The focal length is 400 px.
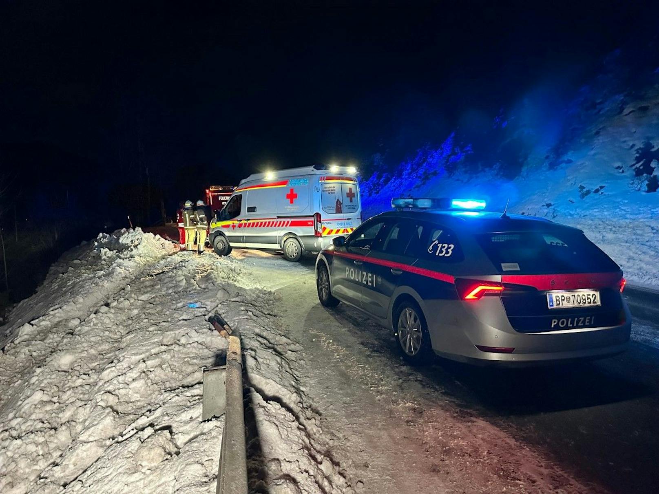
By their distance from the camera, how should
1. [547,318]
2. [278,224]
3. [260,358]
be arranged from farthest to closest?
[278,224], [260,358], [547,318]

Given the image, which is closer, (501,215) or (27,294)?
(501,215)

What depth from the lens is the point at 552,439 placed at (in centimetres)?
312

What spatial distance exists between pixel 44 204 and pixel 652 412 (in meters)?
50.3

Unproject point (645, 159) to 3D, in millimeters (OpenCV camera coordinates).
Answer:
(11626, -3220, 14742)

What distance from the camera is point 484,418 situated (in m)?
3.41

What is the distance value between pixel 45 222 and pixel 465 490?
129 feet

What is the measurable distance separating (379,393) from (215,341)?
1.96 meters

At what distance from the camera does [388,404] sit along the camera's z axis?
3664 millimetres

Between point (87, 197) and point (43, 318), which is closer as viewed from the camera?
point (43, 318)

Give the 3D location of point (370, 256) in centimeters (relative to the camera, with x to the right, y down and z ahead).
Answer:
(53, 12, 514)

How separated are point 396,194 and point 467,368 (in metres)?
22.5

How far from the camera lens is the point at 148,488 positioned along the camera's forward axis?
255 cm

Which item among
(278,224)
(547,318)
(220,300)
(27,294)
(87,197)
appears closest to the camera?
(547,318)

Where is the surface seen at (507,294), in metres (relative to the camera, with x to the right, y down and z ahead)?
(1.51, 0.41, 3.40)

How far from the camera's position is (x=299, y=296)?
7.24m

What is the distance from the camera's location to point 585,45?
920 inches

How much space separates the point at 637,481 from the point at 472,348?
1.35 m

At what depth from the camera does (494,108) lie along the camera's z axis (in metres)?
25.6

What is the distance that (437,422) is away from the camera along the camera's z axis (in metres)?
3.37

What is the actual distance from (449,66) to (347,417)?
123ft

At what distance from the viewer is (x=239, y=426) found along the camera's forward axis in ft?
7.26

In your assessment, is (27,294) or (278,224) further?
(27,294)
